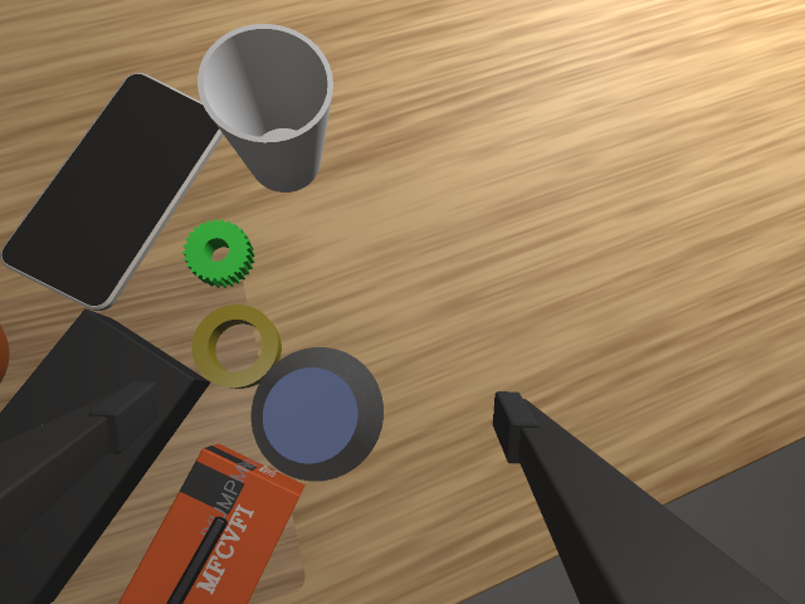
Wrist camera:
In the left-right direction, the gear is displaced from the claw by 98 millimetres to the left.
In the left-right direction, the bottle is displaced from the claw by 7 millimetres to the left.
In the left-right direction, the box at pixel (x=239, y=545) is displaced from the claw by 65 millimetres to the left.
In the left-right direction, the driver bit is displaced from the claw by 83 millimetres to the left.
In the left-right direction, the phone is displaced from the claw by 164 millimetres to the left.
